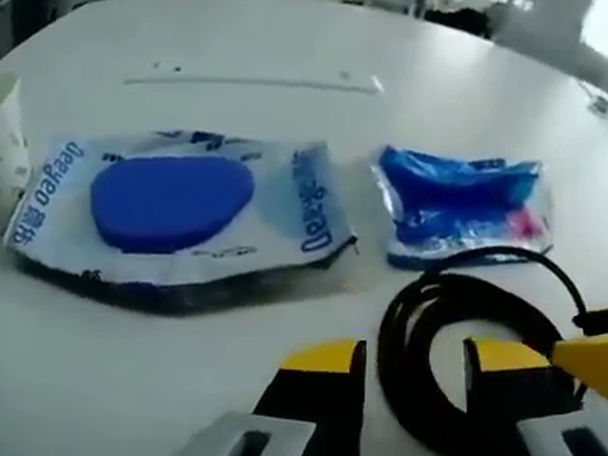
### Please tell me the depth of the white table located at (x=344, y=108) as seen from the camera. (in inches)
11.6 inches.

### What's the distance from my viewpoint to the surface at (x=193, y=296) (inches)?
5.8 inches.

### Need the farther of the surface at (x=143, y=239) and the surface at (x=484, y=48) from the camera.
The surface at (x=484, y=48).

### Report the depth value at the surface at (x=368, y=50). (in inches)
17.4 inches.

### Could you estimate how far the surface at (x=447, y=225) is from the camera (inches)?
7.5 inches.

